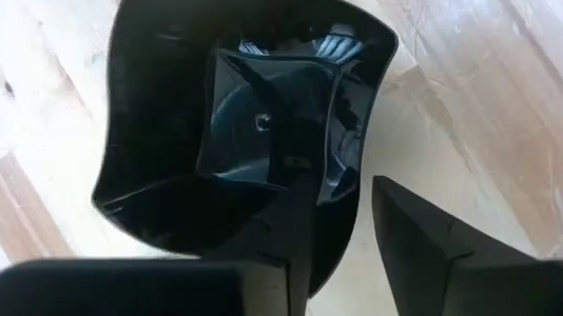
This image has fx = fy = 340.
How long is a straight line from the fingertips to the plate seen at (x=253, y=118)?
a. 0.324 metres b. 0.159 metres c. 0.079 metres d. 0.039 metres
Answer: d.
